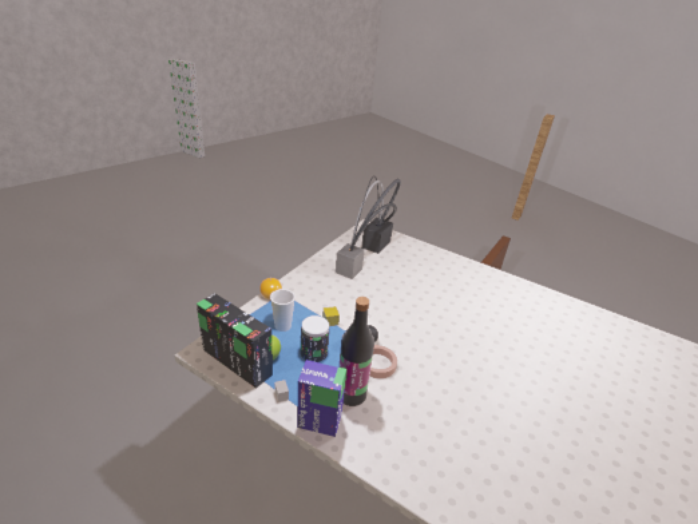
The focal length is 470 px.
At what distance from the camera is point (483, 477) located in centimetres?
100.9

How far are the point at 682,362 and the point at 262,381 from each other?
1.169 meters

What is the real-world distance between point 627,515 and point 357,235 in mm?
967

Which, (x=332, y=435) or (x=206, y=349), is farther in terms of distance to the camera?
(x=206, y=349)

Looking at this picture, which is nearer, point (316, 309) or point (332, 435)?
point (332, 435)

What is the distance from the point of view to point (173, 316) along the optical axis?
2.259 meters

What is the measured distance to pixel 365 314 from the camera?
100.6 centimetres

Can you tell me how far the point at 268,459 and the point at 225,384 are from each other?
655mm

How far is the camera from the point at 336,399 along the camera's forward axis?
0.986 metres

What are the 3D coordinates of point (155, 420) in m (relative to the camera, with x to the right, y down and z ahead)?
(-0.748, 0.613, 1.761)

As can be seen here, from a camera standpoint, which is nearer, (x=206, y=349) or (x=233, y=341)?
(x=233, y=341)

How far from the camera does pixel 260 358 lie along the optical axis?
3.655 feet

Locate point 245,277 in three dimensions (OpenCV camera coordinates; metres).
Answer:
(-0.572, 0.086, 2.565)

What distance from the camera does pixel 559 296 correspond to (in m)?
1.582

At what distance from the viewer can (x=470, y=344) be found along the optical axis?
1.355 m

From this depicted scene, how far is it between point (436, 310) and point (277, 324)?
496 millimetres

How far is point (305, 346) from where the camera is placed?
121.4 centimetres
